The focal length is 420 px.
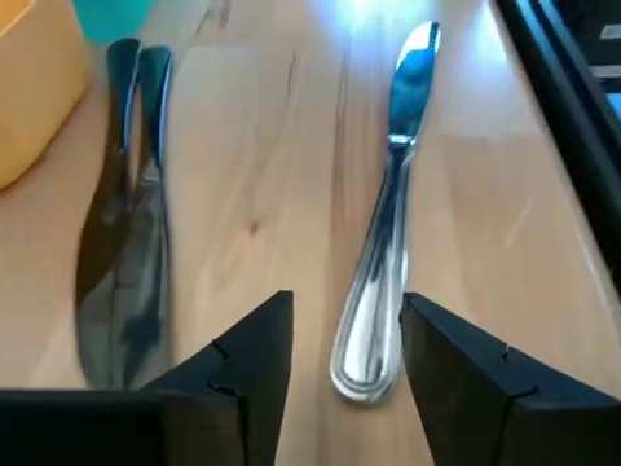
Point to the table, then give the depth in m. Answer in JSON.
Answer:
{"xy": [264, 181], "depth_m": 0.183}

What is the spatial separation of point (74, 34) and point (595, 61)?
0.49 m

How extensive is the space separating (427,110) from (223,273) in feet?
0.41

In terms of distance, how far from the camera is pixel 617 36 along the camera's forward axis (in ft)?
1.39

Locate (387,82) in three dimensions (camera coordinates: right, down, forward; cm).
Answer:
(4.1, -7.9, 22.1)

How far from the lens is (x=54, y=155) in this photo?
207mm

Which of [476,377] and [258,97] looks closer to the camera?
[476,377]

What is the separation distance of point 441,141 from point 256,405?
15.9cm

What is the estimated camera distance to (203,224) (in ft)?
0.56

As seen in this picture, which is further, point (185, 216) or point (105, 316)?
point (185, 216)

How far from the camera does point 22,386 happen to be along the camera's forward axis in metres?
0.14

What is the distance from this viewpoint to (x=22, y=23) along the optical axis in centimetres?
17.8

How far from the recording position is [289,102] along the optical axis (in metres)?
0.22

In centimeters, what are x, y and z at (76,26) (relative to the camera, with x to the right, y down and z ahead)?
(-12.4, -10.9, 21.9)

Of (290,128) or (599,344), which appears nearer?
(599,344)

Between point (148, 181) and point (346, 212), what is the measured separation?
91 millimetres

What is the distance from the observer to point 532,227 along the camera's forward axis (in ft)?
0.52

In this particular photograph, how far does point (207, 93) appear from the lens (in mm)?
228
